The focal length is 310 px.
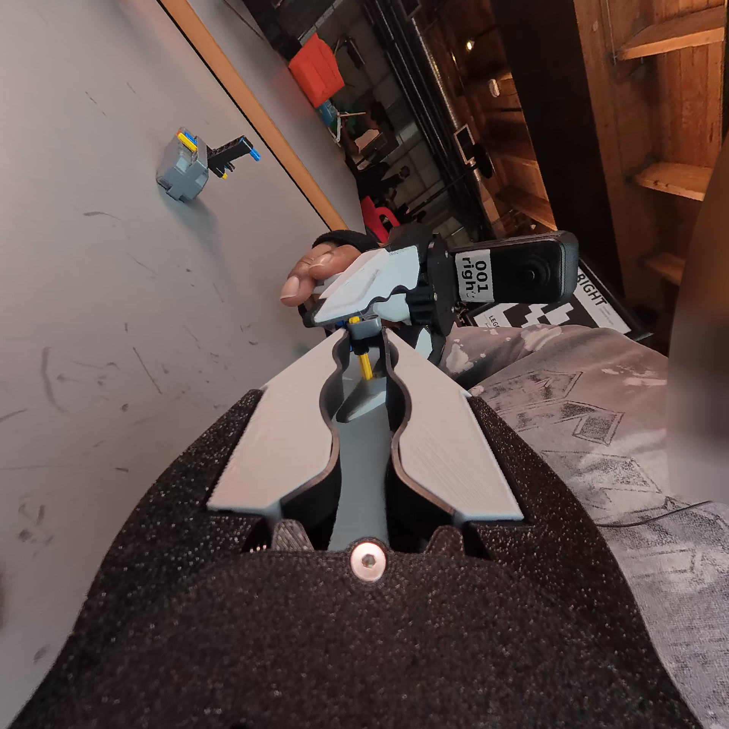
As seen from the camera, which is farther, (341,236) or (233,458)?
(341,236)

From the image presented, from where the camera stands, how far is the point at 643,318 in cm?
438.2

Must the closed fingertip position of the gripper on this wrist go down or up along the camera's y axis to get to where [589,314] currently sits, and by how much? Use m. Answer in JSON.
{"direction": "up", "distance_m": 0.098}

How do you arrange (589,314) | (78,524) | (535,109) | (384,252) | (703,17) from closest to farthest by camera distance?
(78,524), (384,252), (589,314), (703,17), (535,109)

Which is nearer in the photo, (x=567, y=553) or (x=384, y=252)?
(x=567, y=553)

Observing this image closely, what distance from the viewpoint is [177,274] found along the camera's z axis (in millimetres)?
205

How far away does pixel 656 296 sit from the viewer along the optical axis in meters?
4.223

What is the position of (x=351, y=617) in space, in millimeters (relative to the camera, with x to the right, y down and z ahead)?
(-2, 37, 45)

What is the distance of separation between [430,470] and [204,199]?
1.039ft

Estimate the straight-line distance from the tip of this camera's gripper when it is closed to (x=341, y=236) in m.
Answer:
0.117

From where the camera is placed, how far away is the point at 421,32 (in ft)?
14.480

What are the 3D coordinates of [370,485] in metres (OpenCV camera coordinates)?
(0.006, 0.110, 0.279)

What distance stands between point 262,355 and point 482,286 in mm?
178

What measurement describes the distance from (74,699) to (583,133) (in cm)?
457.0

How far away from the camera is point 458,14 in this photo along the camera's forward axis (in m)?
4.089

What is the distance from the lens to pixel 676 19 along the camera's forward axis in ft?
8.162

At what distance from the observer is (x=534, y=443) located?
27.1 centimetres

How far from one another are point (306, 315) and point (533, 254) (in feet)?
0.521

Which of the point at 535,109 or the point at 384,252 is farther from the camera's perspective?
the point at 535,109

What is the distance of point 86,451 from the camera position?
11.7 centimetres

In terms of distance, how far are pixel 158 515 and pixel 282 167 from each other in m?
0.650

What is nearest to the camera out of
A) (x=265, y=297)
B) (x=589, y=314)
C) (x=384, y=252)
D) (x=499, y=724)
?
(x=499, y=724)

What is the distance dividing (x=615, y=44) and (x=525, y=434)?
14.480ft

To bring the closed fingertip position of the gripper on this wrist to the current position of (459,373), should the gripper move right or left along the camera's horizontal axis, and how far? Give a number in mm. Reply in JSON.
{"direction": "right", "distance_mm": 132}

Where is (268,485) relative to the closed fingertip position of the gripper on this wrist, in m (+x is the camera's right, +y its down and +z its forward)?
(-0.021, 0.041, -0.085)

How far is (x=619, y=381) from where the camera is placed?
11.51 inches

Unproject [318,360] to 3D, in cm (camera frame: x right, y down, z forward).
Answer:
(-1.7, -0.2, 11.1)
